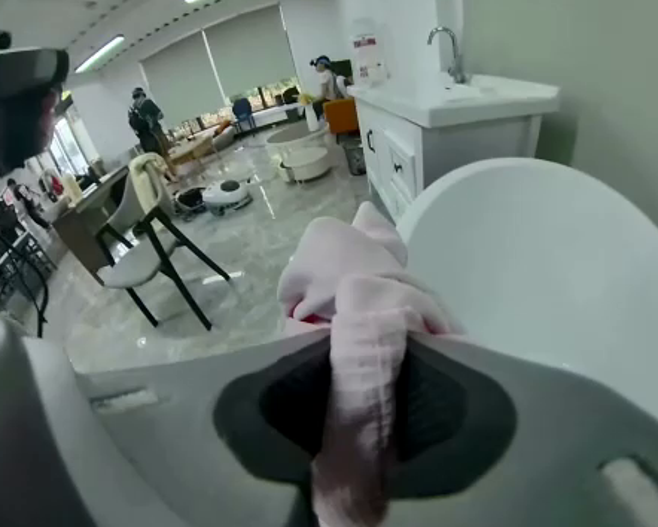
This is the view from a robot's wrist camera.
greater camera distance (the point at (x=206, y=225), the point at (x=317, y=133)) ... The point at (x=206, y=225)
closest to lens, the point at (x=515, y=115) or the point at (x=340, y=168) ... The point at (x=515, y=115)
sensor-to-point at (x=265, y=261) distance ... 1.5 m
